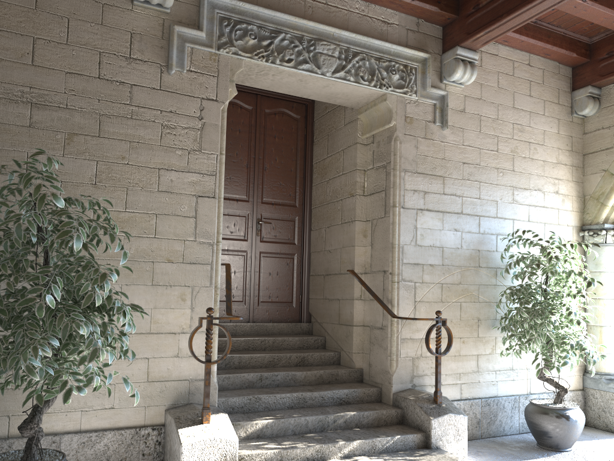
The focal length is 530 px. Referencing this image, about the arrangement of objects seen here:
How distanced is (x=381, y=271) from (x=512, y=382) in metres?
1.45

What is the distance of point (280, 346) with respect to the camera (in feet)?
14.2

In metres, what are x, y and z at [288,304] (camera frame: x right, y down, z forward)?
(-0.16, 0.44, 4.73)

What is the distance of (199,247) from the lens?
3182mm

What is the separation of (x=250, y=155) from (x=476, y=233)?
2.01 meters

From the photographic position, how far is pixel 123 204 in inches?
118

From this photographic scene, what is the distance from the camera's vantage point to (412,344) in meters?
3.84

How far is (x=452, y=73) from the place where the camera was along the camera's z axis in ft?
13.0

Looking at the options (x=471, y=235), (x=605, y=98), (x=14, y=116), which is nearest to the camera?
(x=14, y=116)

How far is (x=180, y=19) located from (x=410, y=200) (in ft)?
6.42

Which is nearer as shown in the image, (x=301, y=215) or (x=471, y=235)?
(x=471, y=235)

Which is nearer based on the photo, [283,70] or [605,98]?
[283,70]

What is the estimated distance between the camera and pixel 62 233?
6.70 ft

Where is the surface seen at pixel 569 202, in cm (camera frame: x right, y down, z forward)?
(230, -46, 466)

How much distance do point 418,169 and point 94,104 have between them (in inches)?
88.7

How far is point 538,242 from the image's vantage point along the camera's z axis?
409cm

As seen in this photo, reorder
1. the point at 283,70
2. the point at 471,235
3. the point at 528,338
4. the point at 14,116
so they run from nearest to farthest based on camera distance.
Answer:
1. the point at 14,116
2. the point at 283,70
3. the point at 528,338
4. the point at 471,235

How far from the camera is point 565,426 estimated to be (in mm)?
3702

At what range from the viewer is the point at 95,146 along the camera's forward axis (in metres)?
2.95

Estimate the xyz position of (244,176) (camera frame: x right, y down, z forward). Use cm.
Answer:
(-54, -69, 461)

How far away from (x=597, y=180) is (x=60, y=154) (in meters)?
4.26

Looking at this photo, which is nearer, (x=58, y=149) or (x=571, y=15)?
(x=58, y=149)

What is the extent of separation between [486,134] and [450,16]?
945 millimetres
